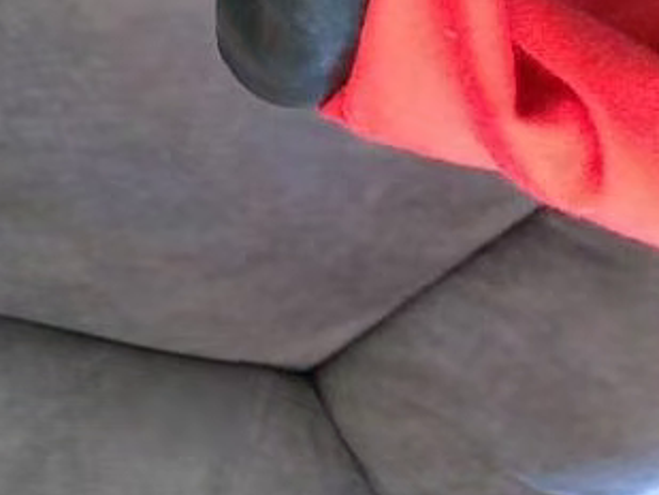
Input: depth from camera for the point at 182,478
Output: Around 64.0 centimeters.
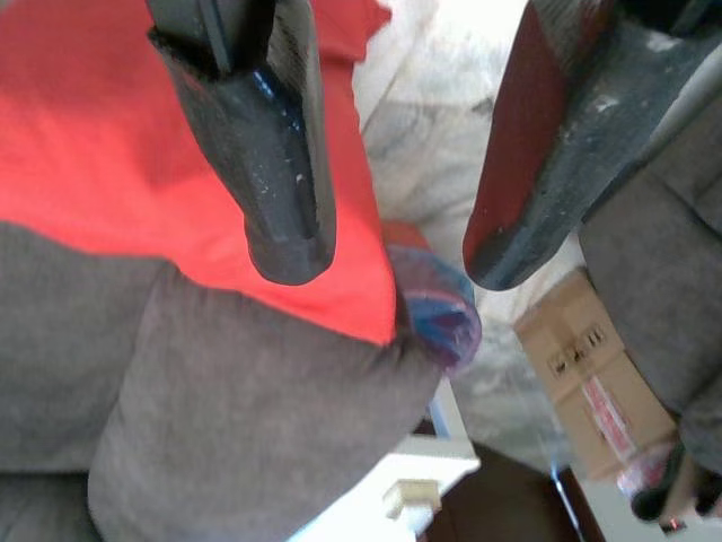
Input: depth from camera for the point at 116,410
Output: Around 49.0 centimeters.
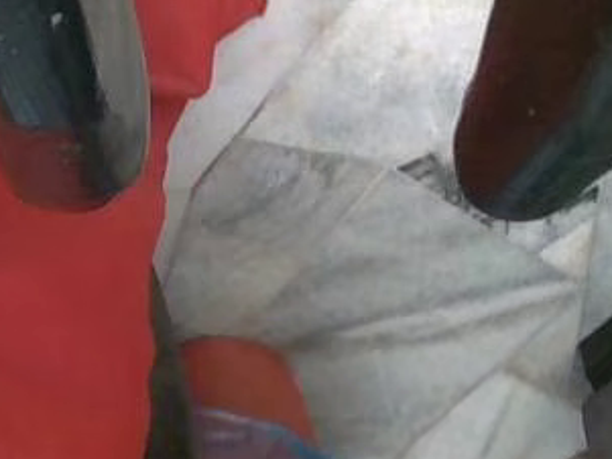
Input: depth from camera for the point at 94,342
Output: Around 33.0 centimeters.
